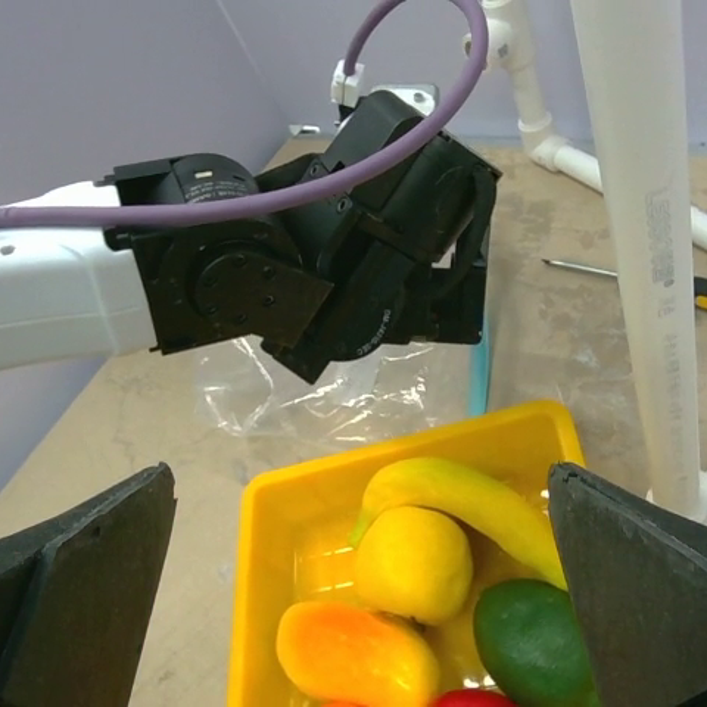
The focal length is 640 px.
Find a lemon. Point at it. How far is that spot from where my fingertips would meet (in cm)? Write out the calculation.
Where the fingertips would meet: pixel (360, 475), depth: about 14.8 cm
Lemon: pixel (414, 560), depth: about 39.2 cm
Ahead = object depth - fingertip depth = 39.2 - 14.8 = 24.4 cm
Right of the fingertips: about 3.0 cm
Down from the fingertips: about 9.5 cm
Total distance = sqrt(ahead^2 + right^2 + down^2) = sqrt(24.4^2 + 3.0^2 + 9.5^2) = 26.4 cm
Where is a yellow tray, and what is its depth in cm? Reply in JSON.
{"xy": [302, 500], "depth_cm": 49.4}
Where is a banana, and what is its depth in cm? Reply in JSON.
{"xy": [427, 482], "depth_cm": 41.9}
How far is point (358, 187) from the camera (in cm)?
27.6
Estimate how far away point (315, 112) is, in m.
0.883
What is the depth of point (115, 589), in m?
0.109
